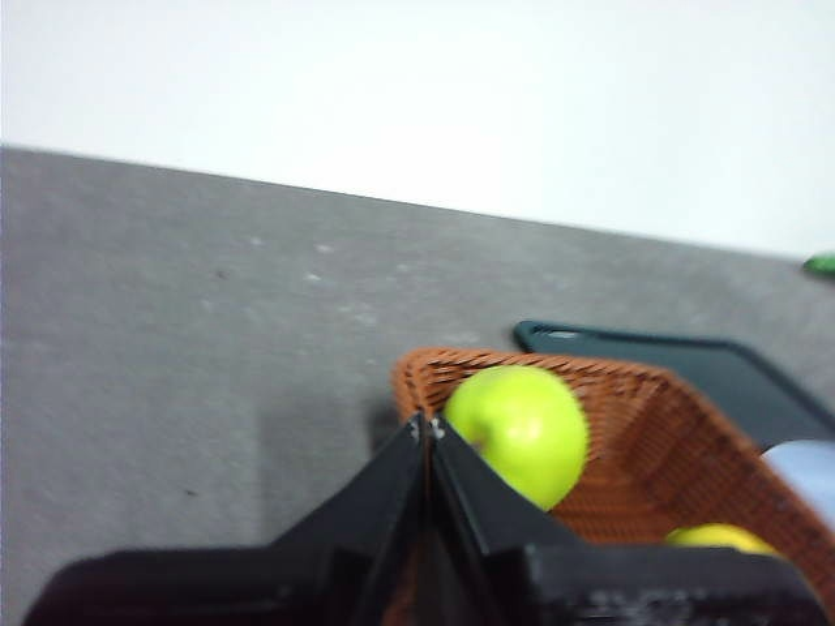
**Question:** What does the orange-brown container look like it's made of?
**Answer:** Woven wicker or wicker-like plastic

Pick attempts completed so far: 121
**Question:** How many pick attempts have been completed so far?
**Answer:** So far, 121 pick attempts have been completed.

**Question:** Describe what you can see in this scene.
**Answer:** A dark gripper reaches over a grey surface towards an orange-brown woven basket holding a round green fruit and something yellow. A dark, flat board or tray lies behind the basket, with a pale object and a bit of something green off to the right. The background is plain white.

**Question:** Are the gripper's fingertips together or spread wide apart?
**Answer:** Together, or nearly so

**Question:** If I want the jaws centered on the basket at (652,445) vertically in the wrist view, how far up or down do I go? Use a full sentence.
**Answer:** The TCP, moving up or down in the tool frame to center on the basket at (652,445), needs to go 5.2 in down.

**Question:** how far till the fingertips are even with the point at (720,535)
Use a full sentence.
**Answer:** Measured along the approach axis, the fingertips are short of the point at (720,535) by 3.6 in.

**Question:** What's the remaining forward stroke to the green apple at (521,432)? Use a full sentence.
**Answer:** The green apple at (521,432) lies ahead of the gripper tips, along the gripper axis, by 4.6 in.

